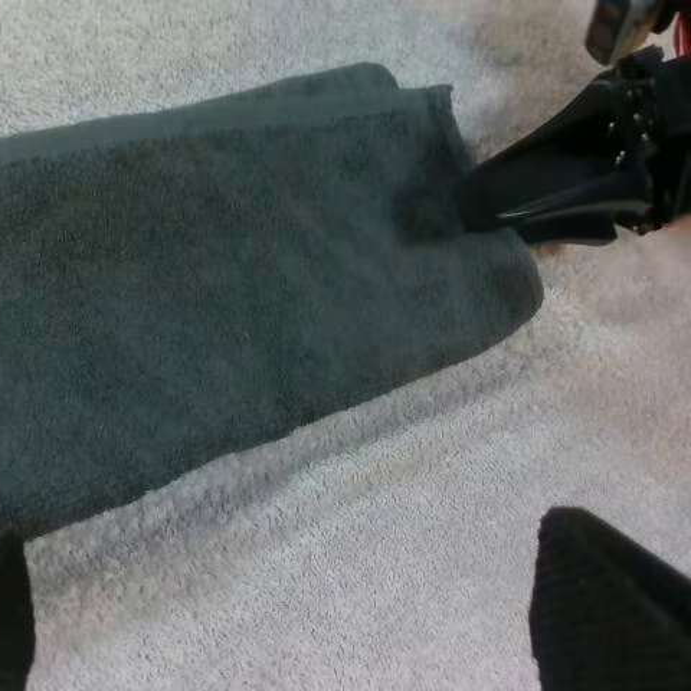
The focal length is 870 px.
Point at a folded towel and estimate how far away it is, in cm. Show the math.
Location: (146, 274)
Edges: (98, 120), (225, 454)
Size in pixels = sqrt((225 - 98)^2 + (454 - 120)^2) = 357 px
Physical size ≈ 14.0 cm
Depth = focal length * physical size / size in pixels = 870 * 14.0 / 357 = 34.1 cm
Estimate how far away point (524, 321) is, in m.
0.414
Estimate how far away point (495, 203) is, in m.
0.356
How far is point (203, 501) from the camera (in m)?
0.320
